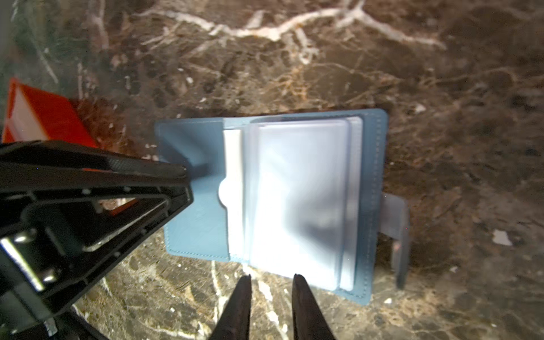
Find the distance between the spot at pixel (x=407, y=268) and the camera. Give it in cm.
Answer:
The depth is 10.7 cm.
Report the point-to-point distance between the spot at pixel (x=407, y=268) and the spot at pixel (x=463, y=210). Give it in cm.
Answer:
Around 4.0 cm, point to point.
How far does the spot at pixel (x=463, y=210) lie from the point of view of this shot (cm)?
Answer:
It's about 9.4 cm away.
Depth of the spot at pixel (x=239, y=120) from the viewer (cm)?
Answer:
I'd estimate 13.3 cm.
